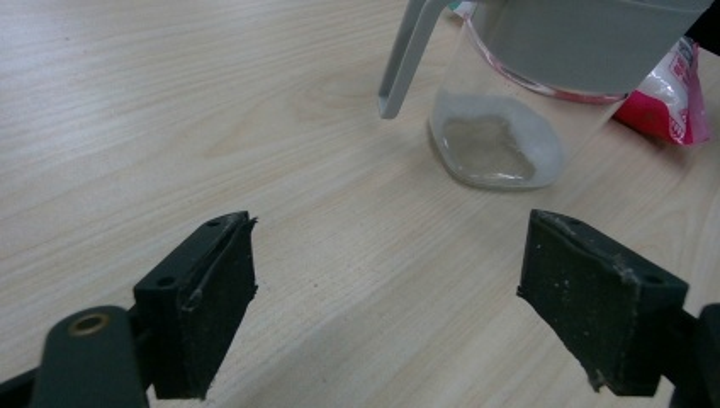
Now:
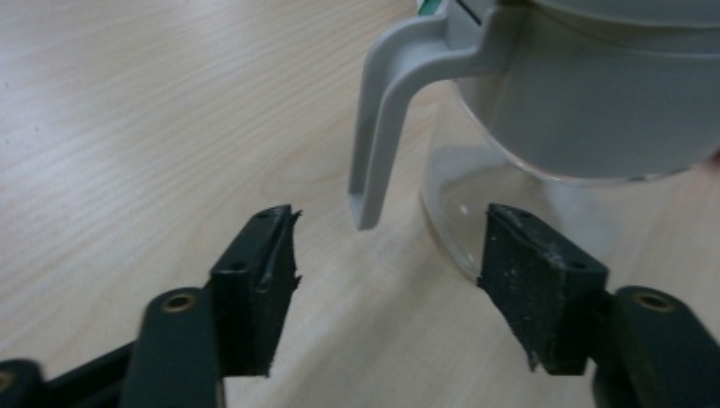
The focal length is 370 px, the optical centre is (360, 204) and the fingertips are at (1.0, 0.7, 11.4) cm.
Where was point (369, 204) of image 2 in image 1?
[391, 104]
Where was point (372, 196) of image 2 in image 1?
[395, 98]
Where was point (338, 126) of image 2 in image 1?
[370, 65]
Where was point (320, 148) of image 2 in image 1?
[353, 76]
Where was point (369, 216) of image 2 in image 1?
[390, 111]
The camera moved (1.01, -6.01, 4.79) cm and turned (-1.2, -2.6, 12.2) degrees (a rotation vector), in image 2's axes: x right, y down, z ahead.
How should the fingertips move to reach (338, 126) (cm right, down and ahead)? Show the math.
Match in image 1: (370, 65)
Lens distortion: small
Without the rotation = (370, 65) rotated by (1.2, 2.6, -12.2) degrees = (356, 55)
Disparity in y = 55 − 126 = -71 px
Pixels from centre = 55 − 204 = -149 px
Depth = (focal length × move down − pixels from centre × move ahead) ÷ disparity = (370 × (-6.01) − (-149) × 4.79) ÷ (-71) = (-2223.7 − (-713.71)) ÷ (-71) = -1509.99 ÷ (-71) = 21.3 cm
Right of the camera = (x − centre x) × depth ÷ focal length = (338 − 360) × 21.3 ÷ 370 = -1.3 cm
Down from the camera = (y − centre y) × depth ÷ focal length = (126 − 204) × 21.3 ÷ 370 = -4.5 cm
Offset = (right, down, depth) − fingertips = (-1.3, -4.5, 21.3) − (1.0, 0.7, 11.4) = (-2.3, -5.2, 9.9) cm
Between the fingers? no
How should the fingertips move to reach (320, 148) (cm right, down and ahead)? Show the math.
Match in image 1: (353, 76)
Lens distortion: small
Without the rotation = (353, 76) rotated by (1.2, 2.6, -12.2) degrees = (342, 70)
Disparity in y = 70 − 148 = -78 px
Pixels from centre = 70 − 204 = -134 px
Depth = (focal length × move down − pixels from centre × move ahead) ÷ disparity = (370 × (-6.01) − (-134) × 4.79) ÷ (-78) = (-2223.7 − (-641.86)) ÷ (-78) = -1581.84 ÷ (-78) = 20.3 cm
Right of the camera = (x − centre x) × depth ÷ focal length = (320 − 360) × 20.3 ÷ 370 = -2.2 cm
Down from the camera = (y − centre y) × depth ÷ focal length = (148 − 204) × 20.3 ÷ 370 = -3.1 cm
Offset = (right, down, depth) − fingertips = (-2.2, -3.1, 20.3) − (1.0, 0.7, 11.4) = (-3.2, -3.8, 8.9) cm
Between the fingers? no
